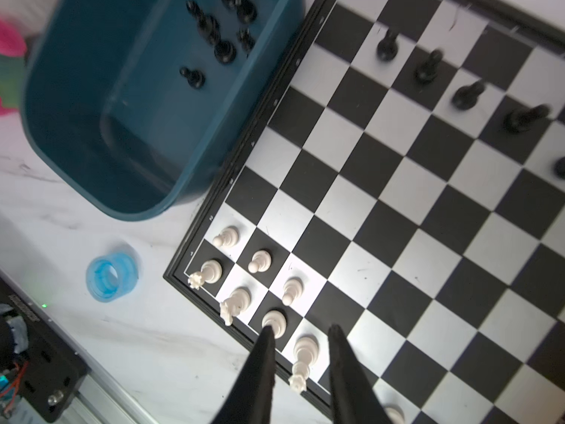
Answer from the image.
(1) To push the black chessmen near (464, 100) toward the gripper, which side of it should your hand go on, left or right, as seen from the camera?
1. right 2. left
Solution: 1
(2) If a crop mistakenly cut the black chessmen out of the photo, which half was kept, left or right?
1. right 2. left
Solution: 2
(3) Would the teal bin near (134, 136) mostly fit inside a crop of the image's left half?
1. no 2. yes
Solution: 2
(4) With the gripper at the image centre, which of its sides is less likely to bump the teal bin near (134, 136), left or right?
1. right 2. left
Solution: 1
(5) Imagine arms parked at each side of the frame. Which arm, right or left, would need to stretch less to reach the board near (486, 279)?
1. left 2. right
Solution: 2
